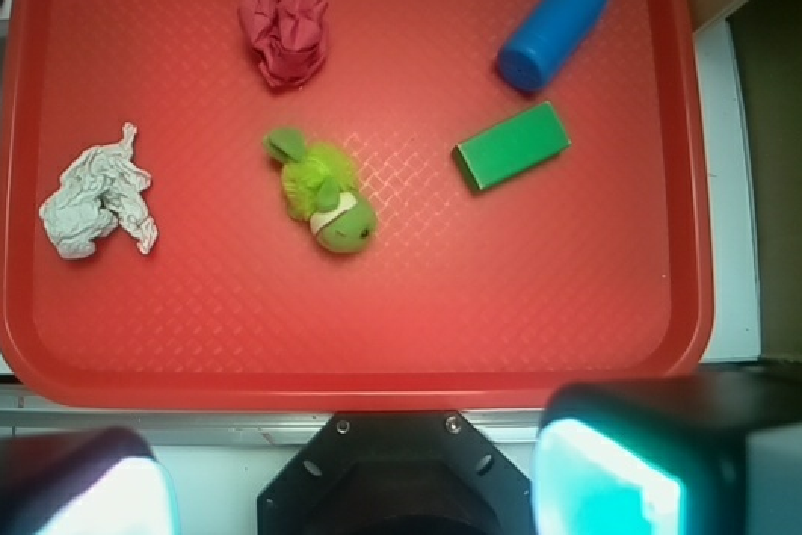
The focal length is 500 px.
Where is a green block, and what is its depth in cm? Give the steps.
Pixel: (511, 145)
Edges: (500, 122), (524, 171)
Size in the image = √((524 − 500)² + (171 − 122)²) = 55 px
Physical size ≈ 3.1 cm
Distance = focal length × physical size / size in the image = 500 × 3.1 / 55 = 28.2 cm
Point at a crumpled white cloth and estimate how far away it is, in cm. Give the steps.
Pixel: (95, 197)
Edges: (44, 201), (148, 187)
Size in the image = √((148 − 44)² + (201 − 187)²) = 105 px
Physical size ≈ 6.0 cm
Distance = focal length × physical size / size in the image = 500 × 6.0 / 105 = 28.6 cm
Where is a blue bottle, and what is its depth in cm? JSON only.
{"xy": [561, 20], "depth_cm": 27.4}
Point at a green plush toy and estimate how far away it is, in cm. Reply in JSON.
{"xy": [322, 192], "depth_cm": 26.0}
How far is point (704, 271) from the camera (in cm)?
28.1
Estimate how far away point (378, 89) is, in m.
0.296
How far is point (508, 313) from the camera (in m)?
0.290
